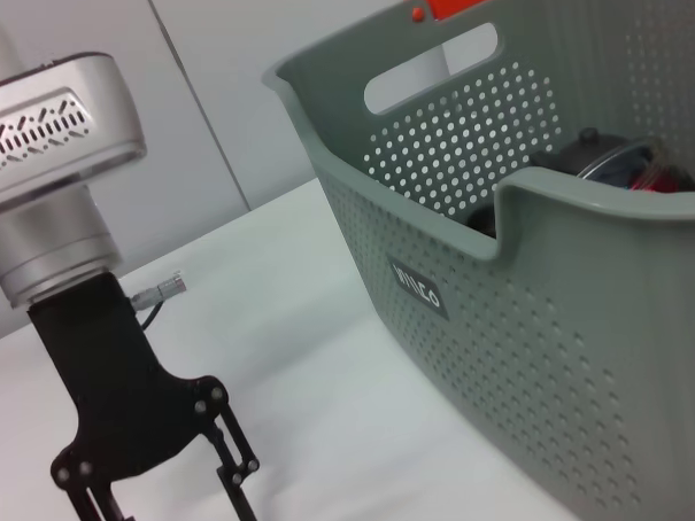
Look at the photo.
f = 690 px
[INFO] point (157, 350) vs point (572, 233) depth delta: 391 mm
[INFO] point (666, 86) vs point (526, 463) depth delta: 141 mm
[INFO] point (107, 352) camera distance: 314 mm
